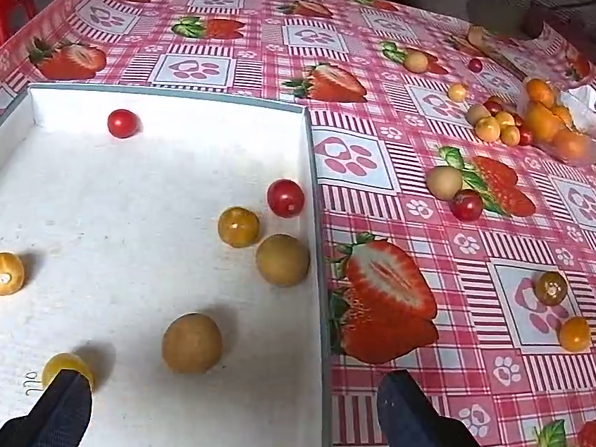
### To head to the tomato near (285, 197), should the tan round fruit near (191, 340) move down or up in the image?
up

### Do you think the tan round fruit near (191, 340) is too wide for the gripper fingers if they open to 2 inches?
nope

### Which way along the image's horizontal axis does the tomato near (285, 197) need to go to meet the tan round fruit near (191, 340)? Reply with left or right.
left

